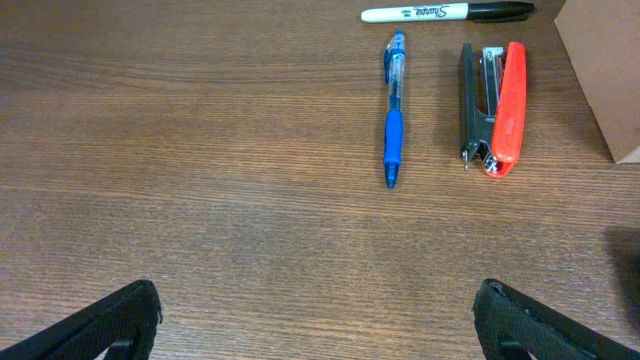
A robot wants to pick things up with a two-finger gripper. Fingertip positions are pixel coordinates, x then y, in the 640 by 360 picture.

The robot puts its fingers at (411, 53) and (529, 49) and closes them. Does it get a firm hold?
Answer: No

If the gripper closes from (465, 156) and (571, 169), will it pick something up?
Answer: No

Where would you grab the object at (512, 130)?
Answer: [[441, 104], [536, 115]]

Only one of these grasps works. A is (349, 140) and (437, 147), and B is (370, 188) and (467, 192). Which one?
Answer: A

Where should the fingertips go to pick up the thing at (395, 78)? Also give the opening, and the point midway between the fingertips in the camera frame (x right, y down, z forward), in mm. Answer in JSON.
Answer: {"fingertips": [[373, 102], [416, 102]], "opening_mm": 31, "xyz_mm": [53, -57, 236]}

